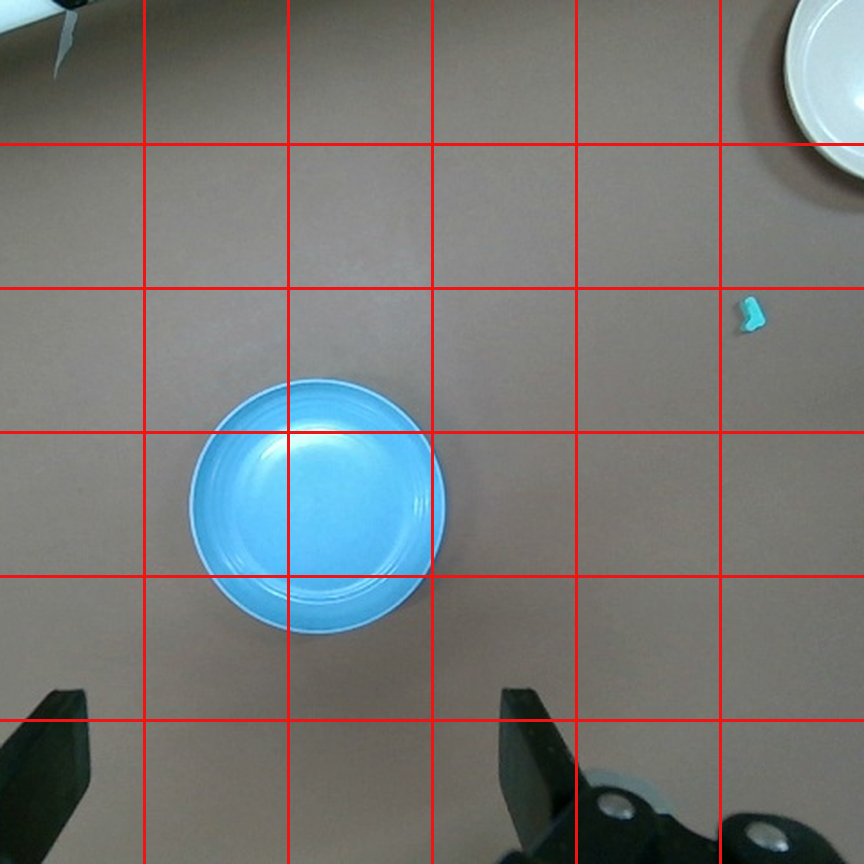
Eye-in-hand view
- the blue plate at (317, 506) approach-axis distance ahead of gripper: 39.2 centimeters.
